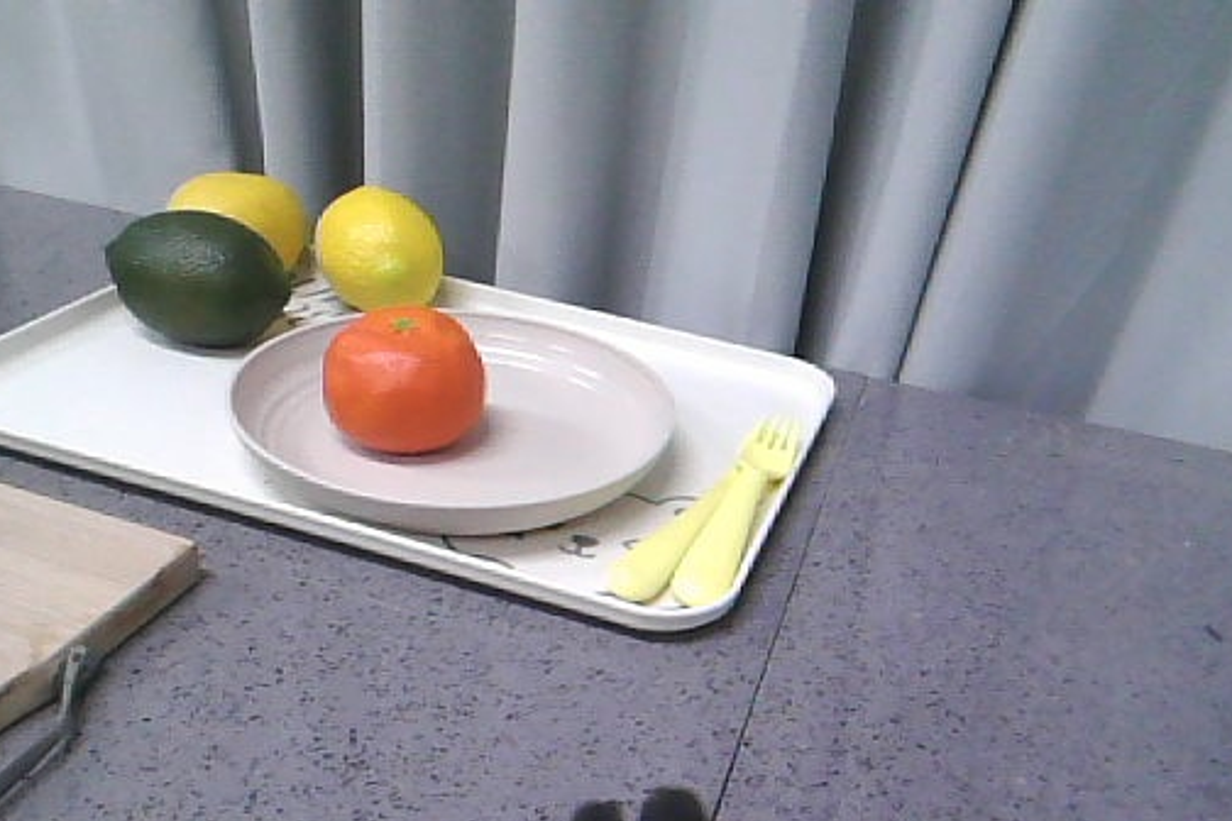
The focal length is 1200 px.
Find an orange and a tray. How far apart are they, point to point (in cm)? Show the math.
Orange: at (404, 367), depth ≈ 50.6 cm
Tray: at (79, 389), depth ≈ 56.8 cm
Gap across the image ≈ 16.3 cm
Depth gap = 56.8 − 50.6 = 6.2 cm
Distance = √(gap across the image² + depth gap²) = √(16.3² + 6.2²) = 17.4 cm
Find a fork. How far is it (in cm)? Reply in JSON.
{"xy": [710, 568], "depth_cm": 47.4}
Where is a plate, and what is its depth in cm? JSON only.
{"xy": [578, 414], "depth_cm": 59.9}
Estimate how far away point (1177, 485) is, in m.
0.610
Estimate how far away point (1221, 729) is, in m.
0.444
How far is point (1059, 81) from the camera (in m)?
0.589
